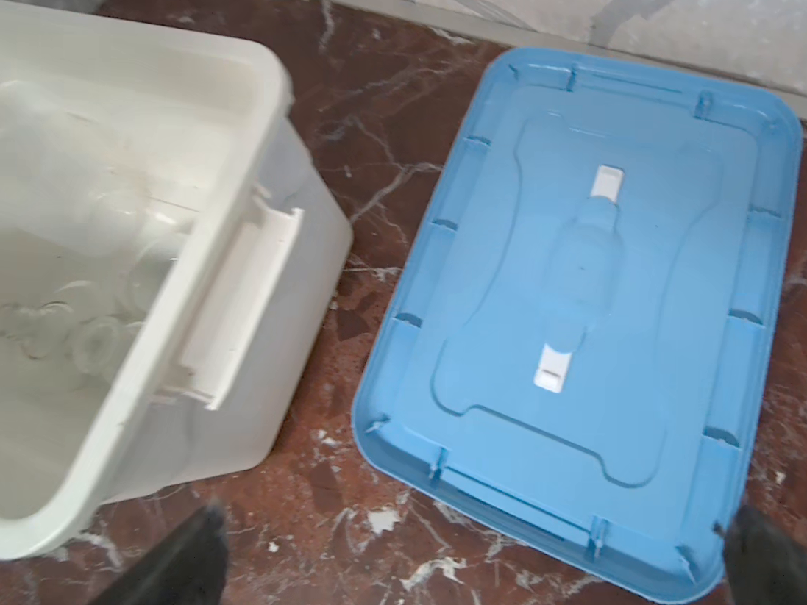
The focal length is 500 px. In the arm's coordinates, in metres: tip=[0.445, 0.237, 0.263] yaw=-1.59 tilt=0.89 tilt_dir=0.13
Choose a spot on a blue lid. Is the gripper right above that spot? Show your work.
Blue lid: pixel (558, 398)
Where the gripper would land: (534, 489)
Offset right in the image ≈ 0.019 m
Offset up in the image ≈ 0.052 m
Image right, in the arm's axes = (cos(yaw), sin(yaw)) = (cos(-1.59), sin(-1.59)) = (-0.019, -1.000)
Image up, in the arm's axes = (-sin(yaw), cos(yaw)) = (1.000, -0.019)
Move = offset right * image right + offset up * image up = 0.019 * (-0.019, -1.000) + 0.052 * (1.000, -0.019) = (0.052, -0.020) m
New position = tip + move = (0.445, 0.237) + (0.052, -0.020) = (0.497, 0.217) m
Length of the move = sqrt(0.052^2 + (-0.020)^2) = 0.056 m
Lined up (within 0.02 m)? 0.056 >= 0.02, so no
